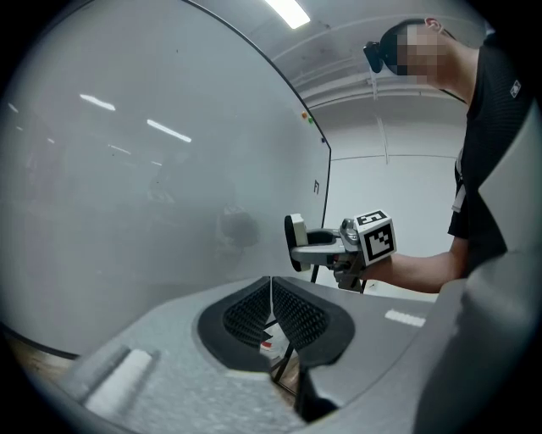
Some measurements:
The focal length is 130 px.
The z-distance from the camera to the eraser at 295,241 is 23.4 cm.
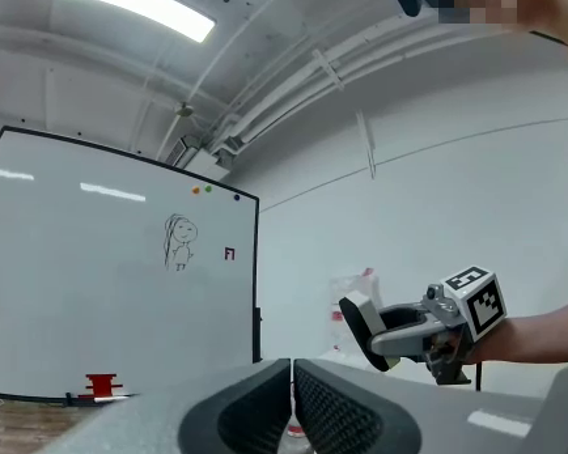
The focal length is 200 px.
The z-distance from the camera to the drawing at 182,244 is 74.3 cm.
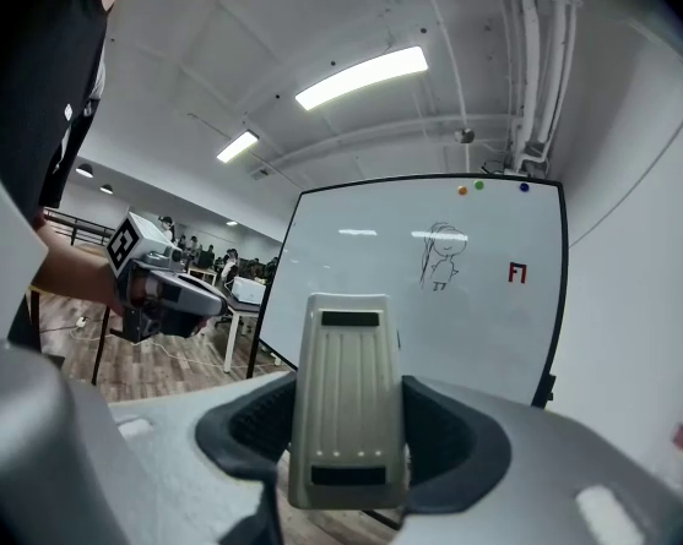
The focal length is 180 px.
The z-distance from the camera to the eraser at 347,402 is 7.4 cm.
